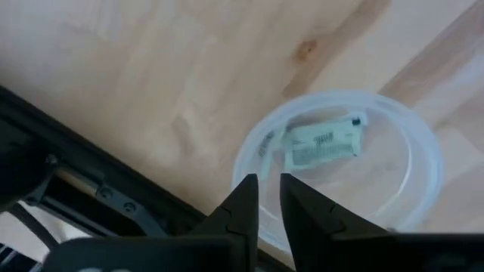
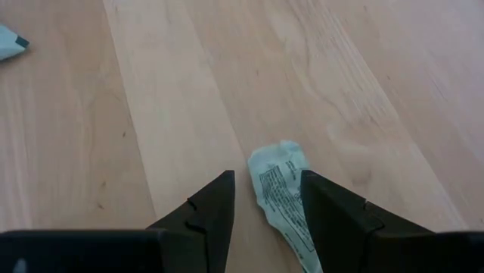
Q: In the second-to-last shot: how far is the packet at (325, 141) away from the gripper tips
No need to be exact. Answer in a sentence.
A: I'd put it at 76 mm.
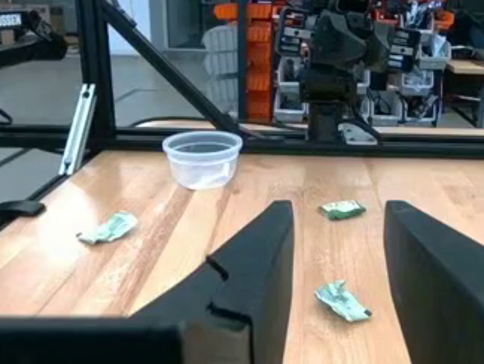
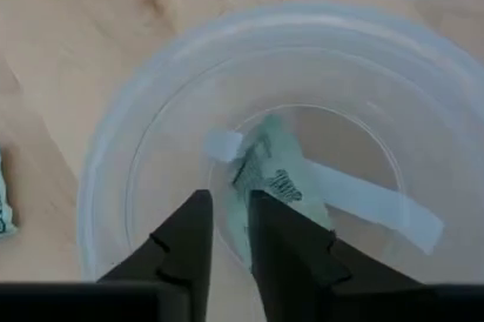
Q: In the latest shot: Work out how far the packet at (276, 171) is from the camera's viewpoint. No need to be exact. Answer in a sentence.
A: The packet at (276, 171) sits about 119 mm away.
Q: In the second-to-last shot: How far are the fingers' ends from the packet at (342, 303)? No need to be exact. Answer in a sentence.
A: I'd put it at 306 mm.
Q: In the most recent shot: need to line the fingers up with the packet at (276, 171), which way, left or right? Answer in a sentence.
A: For the packet at (276, 171), it's right.
